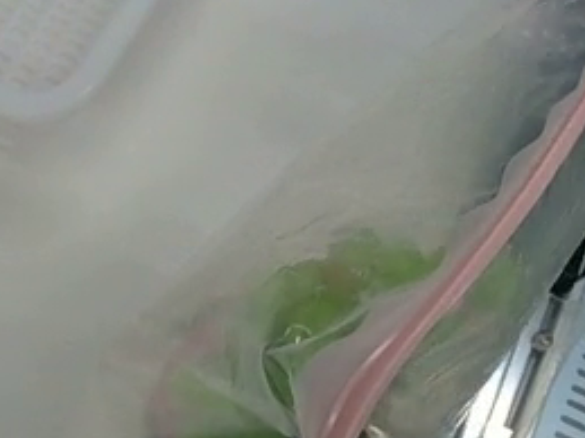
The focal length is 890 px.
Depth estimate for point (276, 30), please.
Roughly 58.0 centimetres.
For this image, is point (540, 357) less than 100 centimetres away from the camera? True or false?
True.
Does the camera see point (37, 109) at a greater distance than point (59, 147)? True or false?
False.
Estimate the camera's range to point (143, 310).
Roughly 50.0 centimetres.
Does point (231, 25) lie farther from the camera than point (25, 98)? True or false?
True.
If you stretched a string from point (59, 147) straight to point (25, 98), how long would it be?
Roughly 10.2 centimetres.
